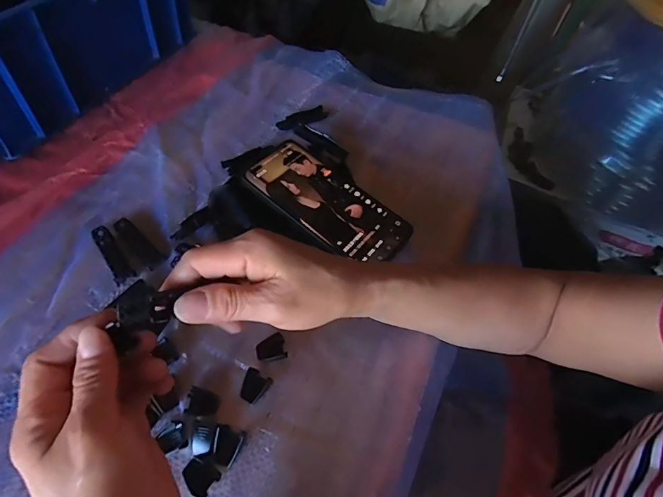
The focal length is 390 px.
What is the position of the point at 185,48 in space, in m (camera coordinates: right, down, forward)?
(-0.212, -0.290, 0.550)

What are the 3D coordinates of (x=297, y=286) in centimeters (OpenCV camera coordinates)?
(-2.0, 2.2, 22.5)

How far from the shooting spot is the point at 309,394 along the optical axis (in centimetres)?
29.9

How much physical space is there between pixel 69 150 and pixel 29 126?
0.137ft

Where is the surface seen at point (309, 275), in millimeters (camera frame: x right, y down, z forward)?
(-14, 16, 229)

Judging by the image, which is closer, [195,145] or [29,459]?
[29,459]

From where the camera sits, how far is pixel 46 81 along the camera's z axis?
0.39 meters

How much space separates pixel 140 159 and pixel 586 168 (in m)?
0.80

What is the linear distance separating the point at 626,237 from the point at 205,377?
33.92 inches

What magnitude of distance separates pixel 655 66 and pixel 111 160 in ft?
2.59

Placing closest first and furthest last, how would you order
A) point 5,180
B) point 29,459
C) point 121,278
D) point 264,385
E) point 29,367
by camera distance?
point 29,459 < point 29,367 < point 264,385 < point 121,278 < point 5,180

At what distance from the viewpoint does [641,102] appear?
0.67m

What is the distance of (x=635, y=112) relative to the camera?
684 millimetres

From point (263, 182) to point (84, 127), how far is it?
9.57 inches

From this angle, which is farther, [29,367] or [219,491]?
[219,491]

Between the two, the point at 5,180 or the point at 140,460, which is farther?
the point at 5,180

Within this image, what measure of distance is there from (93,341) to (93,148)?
11.81 inches

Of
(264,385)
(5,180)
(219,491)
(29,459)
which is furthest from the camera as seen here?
(5,180)

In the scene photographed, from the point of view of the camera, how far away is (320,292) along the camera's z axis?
0.23 meters

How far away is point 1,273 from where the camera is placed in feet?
1.07

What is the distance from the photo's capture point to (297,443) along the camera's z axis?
278 mm

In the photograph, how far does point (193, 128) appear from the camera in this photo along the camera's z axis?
45.5cm

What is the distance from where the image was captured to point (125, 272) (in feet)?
1.11
